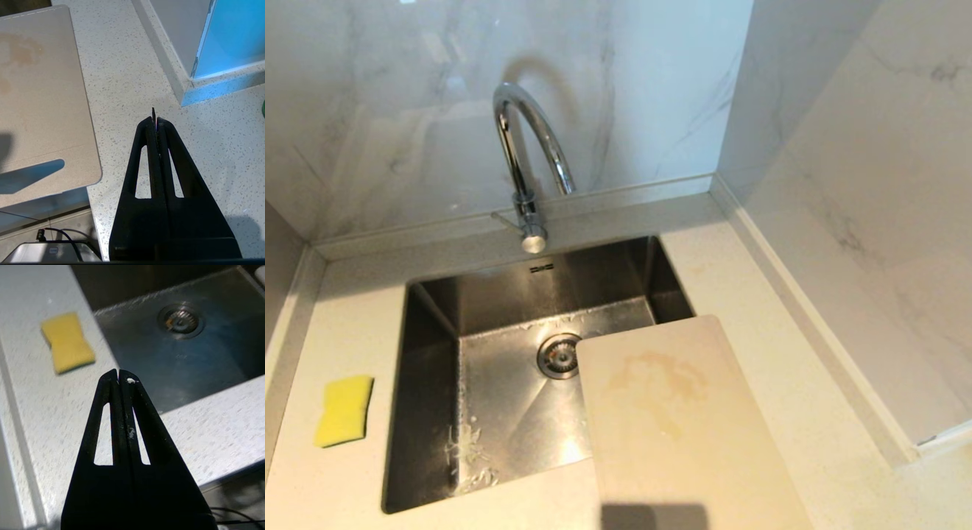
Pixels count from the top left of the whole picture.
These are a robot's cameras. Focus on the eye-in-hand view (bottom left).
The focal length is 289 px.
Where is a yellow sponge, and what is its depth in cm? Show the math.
Location: (68, 341)
Endpoints: (50, 348), (83, 336)
Apparent span = √((83 - 50)² + (348 - 336)²) = 35 px
Actual span ≈ 5.4 cm
Depth = focal length × actual span / apparent span = 289 × 5.4 / 35 = 44.6 cm
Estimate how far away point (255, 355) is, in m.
0.678
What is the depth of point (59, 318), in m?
0.470
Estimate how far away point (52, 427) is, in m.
0.406
